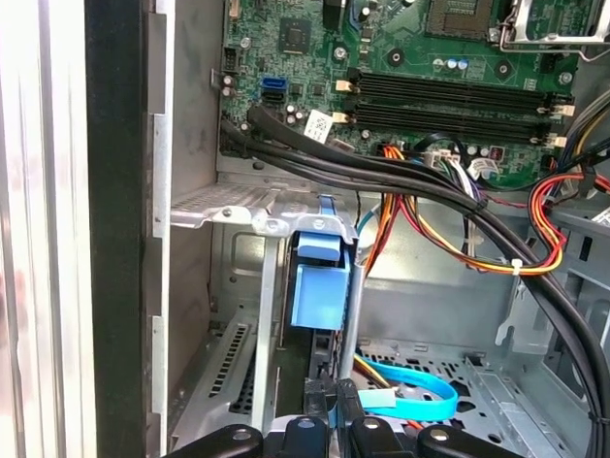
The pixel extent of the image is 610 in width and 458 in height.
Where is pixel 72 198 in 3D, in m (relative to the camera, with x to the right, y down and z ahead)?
(-0.082, -0.011, 0.135)

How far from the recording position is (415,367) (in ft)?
1.00

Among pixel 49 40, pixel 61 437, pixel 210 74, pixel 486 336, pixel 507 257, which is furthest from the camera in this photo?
pixel 486 336

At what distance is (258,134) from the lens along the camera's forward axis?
275mm

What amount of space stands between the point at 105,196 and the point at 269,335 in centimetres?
8.5

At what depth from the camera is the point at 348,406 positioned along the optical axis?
0.13 meters

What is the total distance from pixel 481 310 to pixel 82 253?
0.985 ft

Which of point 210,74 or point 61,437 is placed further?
point 210,74

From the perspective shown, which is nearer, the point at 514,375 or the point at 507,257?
the point at 507,257

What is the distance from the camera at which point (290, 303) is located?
161 mm

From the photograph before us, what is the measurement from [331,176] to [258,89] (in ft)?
0.34

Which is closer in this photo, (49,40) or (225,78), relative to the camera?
(49,40)

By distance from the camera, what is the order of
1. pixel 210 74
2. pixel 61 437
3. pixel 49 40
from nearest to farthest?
pixel 49 40
pixel 61 437
pixel 210 74

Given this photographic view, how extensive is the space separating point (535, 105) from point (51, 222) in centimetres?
29.4

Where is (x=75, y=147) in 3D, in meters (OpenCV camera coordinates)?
(-0.079, -0.028, 0.131)

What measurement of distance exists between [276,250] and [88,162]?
75 millimetres

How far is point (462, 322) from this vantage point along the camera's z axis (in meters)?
0.33

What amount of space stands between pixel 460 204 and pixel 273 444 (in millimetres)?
174

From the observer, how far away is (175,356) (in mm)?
227

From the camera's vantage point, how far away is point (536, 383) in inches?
10.69

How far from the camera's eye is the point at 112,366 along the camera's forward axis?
14.8 centimetres

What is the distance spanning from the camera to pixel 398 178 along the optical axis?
0.712 feet

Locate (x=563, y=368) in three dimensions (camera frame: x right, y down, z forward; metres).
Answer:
(0.175, 0.094, 0.253)
